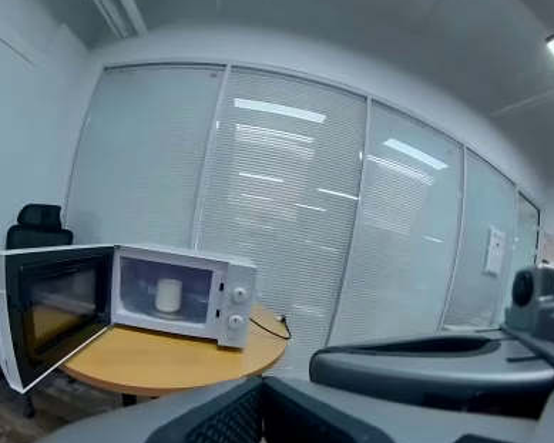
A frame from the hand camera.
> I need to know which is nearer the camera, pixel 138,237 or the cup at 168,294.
The cup at 168,294.
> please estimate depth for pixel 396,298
1.57 metres.
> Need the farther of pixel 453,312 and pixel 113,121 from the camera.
Pixel 453,312.
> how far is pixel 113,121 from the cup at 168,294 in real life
1.62 metres.
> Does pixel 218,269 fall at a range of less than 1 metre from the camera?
Yes.
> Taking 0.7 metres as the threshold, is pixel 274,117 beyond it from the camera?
Yes.
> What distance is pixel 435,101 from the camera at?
1.81 metres.
